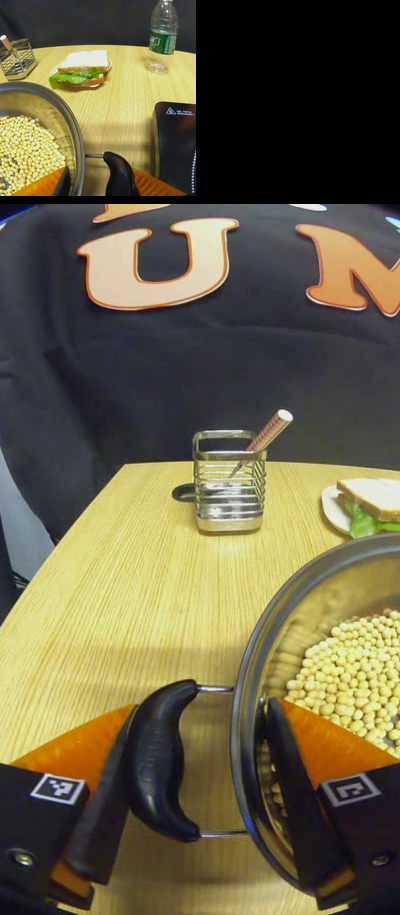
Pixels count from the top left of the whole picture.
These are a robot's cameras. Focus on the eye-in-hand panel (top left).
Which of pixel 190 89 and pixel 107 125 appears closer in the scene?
pixel 107 125

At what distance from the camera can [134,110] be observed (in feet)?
0.814

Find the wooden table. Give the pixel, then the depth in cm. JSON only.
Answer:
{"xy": [129, 89], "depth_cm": 29.6}

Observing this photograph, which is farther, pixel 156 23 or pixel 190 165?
pixel 156 23

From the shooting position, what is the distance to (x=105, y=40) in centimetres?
55.0

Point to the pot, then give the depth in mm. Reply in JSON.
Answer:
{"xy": [2, 121], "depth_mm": 198}

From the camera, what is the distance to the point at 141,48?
48.0 cm

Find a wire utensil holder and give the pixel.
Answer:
(16, 58)

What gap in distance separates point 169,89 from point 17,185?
0.336 m

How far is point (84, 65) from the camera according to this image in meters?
0.291

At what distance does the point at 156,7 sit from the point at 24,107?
0.344 metres

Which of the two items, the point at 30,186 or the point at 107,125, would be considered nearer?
the point at 30,186

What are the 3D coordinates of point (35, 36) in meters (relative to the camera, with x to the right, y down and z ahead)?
(-0.278, -0.318, 0.554)

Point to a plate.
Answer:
(109, 66)

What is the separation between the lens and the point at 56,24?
0.503 meters

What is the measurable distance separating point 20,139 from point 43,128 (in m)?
0.040

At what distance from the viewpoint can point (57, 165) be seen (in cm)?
15.4

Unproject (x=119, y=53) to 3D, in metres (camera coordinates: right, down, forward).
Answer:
(0.070, -0.165, 0.449)

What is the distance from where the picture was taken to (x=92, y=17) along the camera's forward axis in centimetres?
47.2

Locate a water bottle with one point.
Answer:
[162, 34]

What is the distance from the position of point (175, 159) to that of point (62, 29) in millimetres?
604

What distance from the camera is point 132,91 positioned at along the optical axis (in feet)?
0.953
